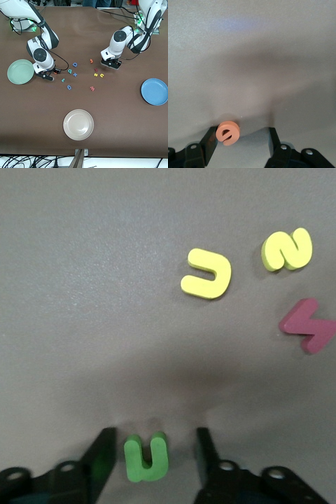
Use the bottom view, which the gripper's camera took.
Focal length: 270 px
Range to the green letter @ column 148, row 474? Approx. 0.148m
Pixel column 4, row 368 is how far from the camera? Approx. 0.152m
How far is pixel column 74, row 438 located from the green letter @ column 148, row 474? Approx. 0.046m
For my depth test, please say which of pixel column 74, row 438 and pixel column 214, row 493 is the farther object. Pixel column 74, row 438
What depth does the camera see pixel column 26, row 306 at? Approx. 0.150m
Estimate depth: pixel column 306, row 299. Approx. 0.141m
